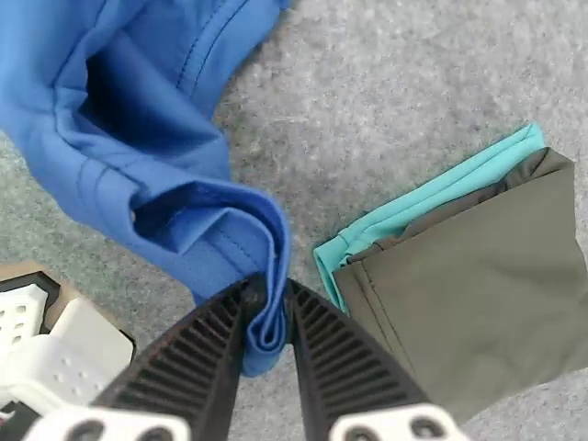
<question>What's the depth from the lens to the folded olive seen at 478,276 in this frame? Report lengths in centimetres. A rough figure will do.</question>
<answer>26 centimeters</answer>
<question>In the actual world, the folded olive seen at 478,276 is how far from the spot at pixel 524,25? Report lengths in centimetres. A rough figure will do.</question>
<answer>16 centimeters</answer>
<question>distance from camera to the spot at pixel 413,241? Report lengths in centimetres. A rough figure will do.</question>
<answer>23 centimeters</answer>
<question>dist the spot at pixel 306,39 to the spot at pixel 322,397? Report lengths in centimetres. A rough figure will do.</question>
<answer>20 centimeters</answer>
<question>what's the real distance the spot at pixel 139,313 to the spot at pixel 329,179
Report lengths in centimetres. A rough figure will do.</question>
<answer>14 centimeters</answer>
